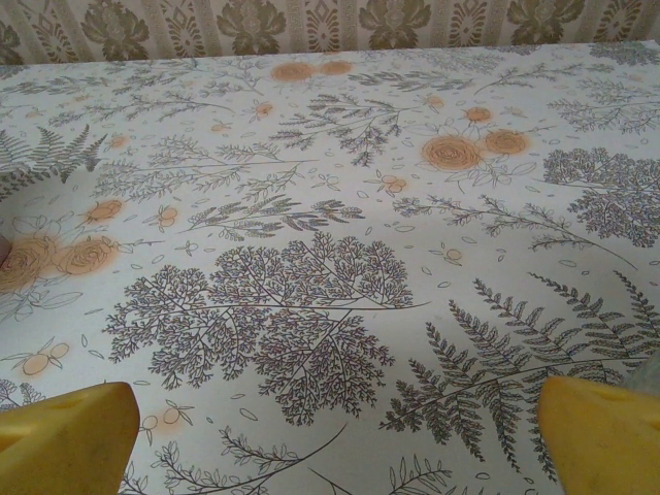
**Question:** Tell me the distance from the camera to point (189, 170).
**Answer:** about 284 millimeters

**Question:** From where this photo was taken, how far away is point (80, 256)?
**Answer:** about 236 millimeters

**Question:** If I'm looking through this camera, how far away is point (176, 303)?
**Answer:** about 209 millimeters

**Question:** Distance from point (596, 344) to point (176, 303)?
**Answer:** about 203 millimeters

